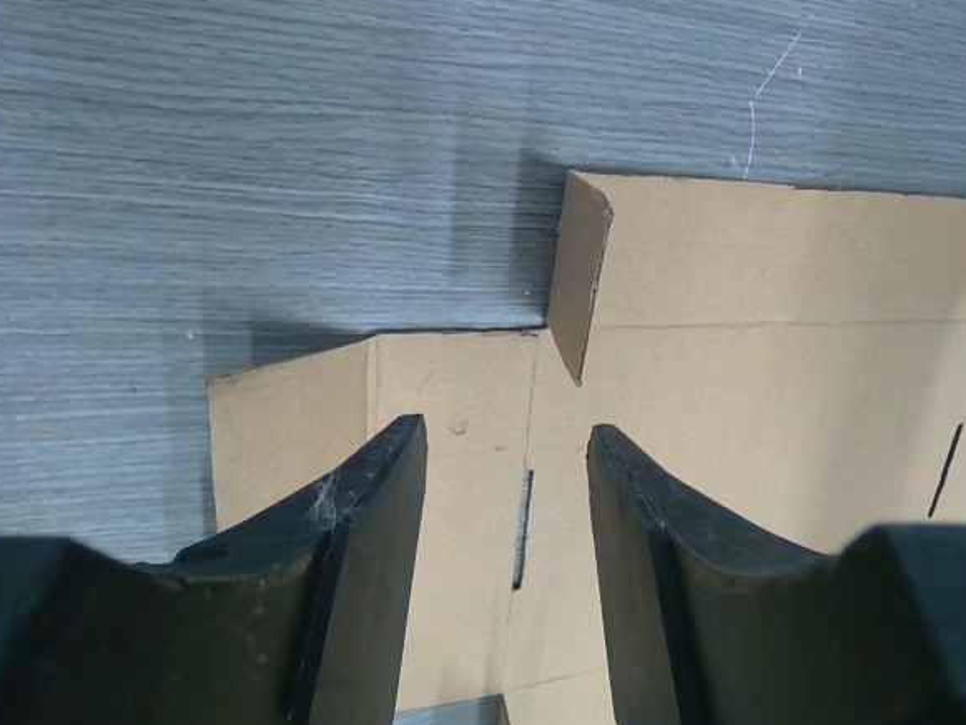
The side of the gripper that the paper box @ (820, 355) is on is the right.
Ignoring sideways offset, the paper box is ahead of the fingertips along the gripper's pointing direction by 10.9 cm.
